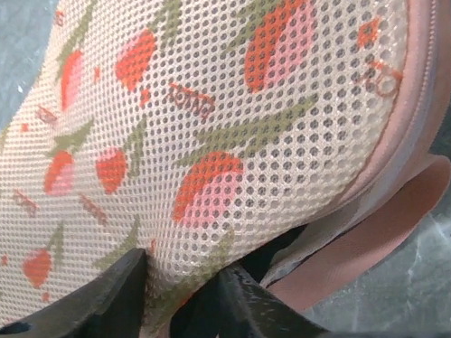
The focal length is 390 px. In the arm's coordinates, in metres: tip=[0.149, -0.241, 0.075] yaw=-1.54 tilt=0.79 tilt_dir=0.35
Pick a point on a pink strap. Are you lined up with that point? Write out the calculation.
Pink strap: at (365, 245)
Spot straight below the gripper: (179, 257)
Error right in the picture ≈ 0.071 m
Error up in the picture ≈ -0.001 m
Picture right, in the arm's axes = (cos(yaw), sin(yaw)) = (cos(-1.54), sin(-1.54)) = (0.031, -1.000)
Picture up, in the arm's axes = (-sin(yaw), cos(yaw)) = (1.000, 0.031)
Move = error right · picture right + error up · picture up = 0.071 · (0.031, -1.000) + (-0.001) · (1.000, 0.031) = (0.001, -0.071) m
New position = tip + move = (0.149, -0.241) + (0.001, -0.071) = (0.150, -0.312) m
Length of the move = √(0.001² + (-0.071)²) = 0.071 m
Lined up (within 0.02 m)? 0.071 ≥ 0.02, so no
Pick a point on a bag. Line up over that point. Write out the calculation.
Bag: at (227, 118)
Spot straight below the gripper: (179, 257)
Error right in the picture ≈ 0.021 m
Error up in the picture ≈ 0.050 m
Picture right, in the arm's axes = (cos(yaw), sin(yaw)) = (cos(-1.54), sin(-1.54)) = (0.031, -1.000)
Picture up, in the arm's axes = (-sin(yaw), cos(yaw)) = (1.000, 0.031)
Move = error right · picture right + error up · picture up = 0.021 · (0.031, -1.000) + 0.050 · (1.000, 0.031) = (0.051, -0.019) m
New position = tip + move = (0.149, -0.241) + (0.051, -0.019) = (0.200, -0.260) m
Length of the move = √(0.051² + (-0.019)²) = 0.054 m
Lined up to begin with (within 0.02 m)? 0.054 ≥ 0.02, so no
